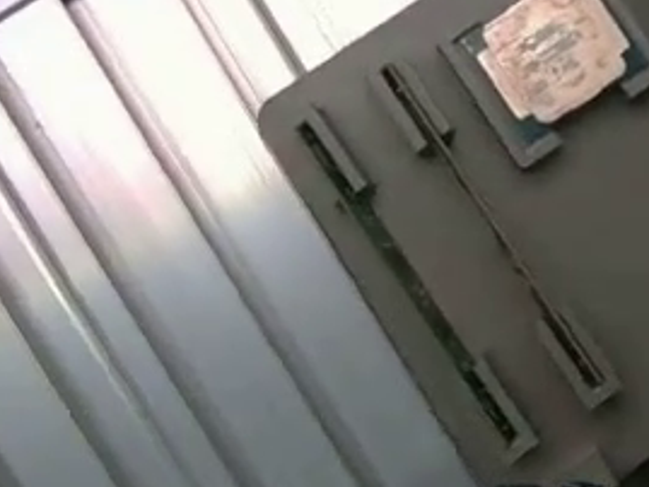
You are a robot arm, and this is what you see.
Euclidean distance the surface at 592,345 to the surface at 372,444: 3.7 inches.
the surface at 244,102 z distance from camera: 14.7 inches.
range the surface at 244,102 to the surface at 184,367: 4.1 inches.
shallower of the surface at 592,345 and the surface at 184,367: The surface at 592,345.
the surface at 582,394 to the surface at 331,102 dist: 5.6 inches.
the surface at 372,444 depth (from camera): 14.4 inches.
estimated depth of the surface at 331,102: 14.2 inches.
